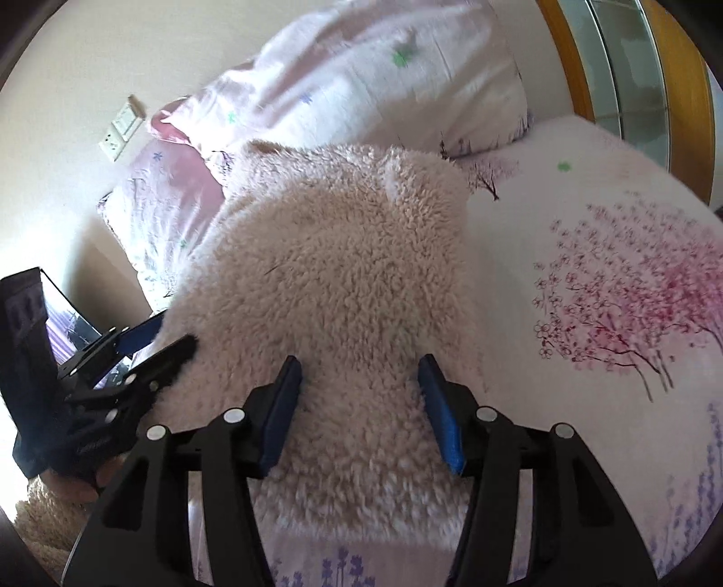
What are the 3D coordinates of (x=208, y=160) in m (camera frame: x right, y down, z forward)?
(-0.268, -0.243, 0.395)

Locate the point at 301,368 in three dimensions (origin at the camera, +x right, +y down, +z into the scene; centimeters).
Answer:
(-2.5, 3.0, 11.5)

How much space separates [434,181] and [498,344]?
0.115m

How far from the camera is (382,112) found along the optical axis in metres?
0.291

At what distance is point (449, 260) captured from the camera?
0.135m

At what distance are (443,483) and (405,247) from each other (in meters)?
0.107

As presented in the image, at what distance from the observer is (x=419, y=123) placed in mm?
303

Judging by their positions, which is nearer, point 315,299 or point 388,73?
point 315,299

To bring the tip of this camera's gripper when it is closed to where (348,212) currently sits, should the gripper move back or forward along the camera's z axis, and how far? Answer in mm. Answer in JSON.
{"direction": "forward", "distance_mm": 25}

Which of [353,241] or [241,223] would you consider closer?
[353,241]

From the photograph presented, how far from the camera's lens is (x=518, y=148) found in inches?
12.30

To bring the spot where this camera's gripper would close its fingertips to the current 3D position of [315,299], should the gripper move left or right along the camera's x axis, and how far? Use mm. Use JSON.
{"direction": "left", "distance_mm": 22}

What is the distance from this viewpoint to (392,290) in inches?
4.96

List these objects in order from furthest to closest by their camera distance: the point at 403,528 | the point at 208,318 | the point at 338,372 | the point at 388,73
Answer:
the point at 388,73
the point at 208,318
the point at 338,372
the point at 403,528

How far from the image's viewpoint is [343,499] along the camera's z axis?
8.2 centimetres

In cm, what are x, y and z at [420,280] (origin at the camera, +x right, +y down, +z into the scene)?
(2.8, -0.8, 12.8)

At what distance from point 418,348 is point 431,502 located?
0.064 metres

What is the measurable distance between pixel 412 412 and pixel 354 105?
0.339 meters

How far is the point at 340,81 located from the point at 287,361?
327mm

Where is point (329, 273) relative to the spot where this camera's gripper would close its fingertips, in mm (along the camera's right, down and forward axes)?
(-16, -48, 3)

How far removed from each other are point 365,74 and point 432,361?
0.327 m

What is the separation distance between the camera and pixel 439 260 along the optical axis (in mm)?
134

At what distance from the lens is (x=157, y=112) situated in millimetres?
316

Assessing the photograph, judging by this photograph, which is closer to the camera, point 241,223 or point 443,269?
point 443,269

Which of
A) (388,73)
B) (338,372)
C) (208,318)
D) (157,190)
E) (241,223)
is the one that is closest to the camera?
(338,372)

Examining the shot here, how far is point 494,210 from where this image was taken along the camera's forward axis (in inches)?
10.12

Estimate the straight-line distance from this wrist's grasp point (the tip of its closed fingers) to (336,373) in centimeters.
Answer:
2.1
